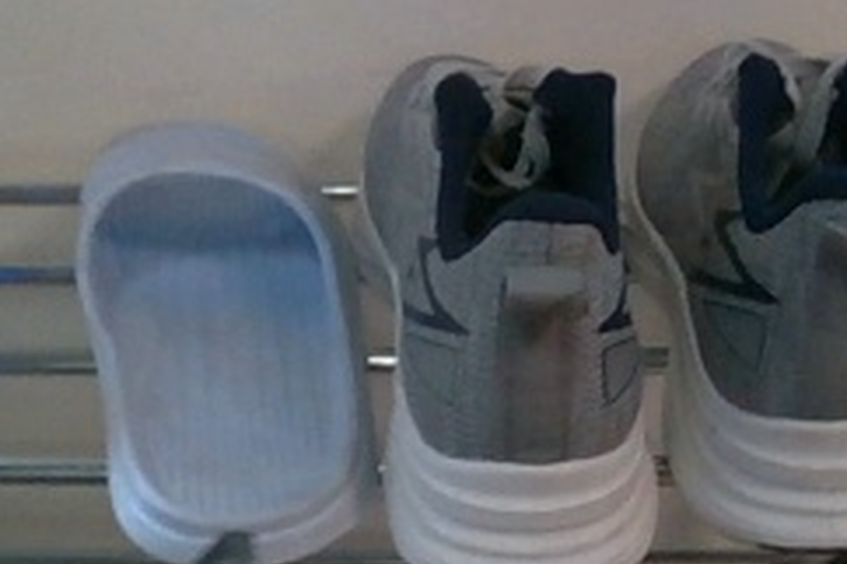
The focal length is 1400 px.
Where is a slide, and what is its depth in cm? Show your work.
Pixel: (222, 341)
Opposite edges: (96, 364), (359, 323)
Size in pixels = √((359 − 96)² + (364 − 323)²) = 266 px
Actual size ≈ 8.9 cm
Depth = focal length × actual size / size in pixels = 1400 × 8.9 / 266 = 46.8 cm
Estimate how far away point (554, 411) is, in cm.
36.3
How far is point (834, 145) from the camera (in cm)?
44.6
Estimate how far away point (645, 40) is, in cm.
58.8
